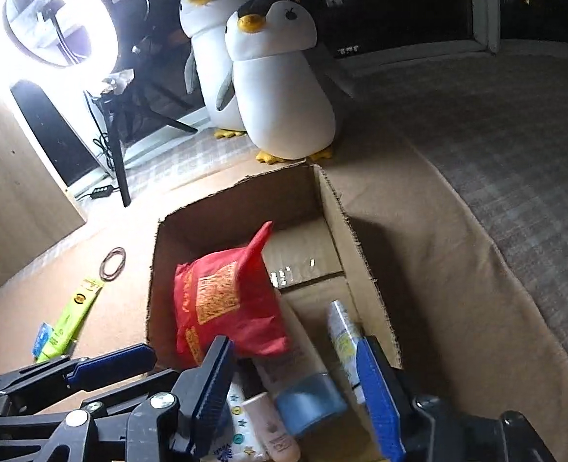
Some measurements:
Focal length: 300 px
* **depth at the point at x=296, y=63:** 11.3 inches
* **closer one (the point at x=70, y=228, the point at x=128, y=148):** the point at x=70, y=228
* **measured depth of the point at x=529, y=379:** 6.1 inches
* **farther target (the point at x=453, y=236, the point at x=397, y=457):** the point at x=453, y=236
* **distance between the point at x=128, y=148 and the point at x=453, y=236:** 23.8 inches
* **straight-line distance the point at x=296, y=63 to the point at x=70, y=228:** 20.0 inches
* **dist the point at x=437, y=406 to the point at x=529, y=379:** 7.2 inches
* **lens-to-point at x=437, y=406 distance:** 2.7 inches
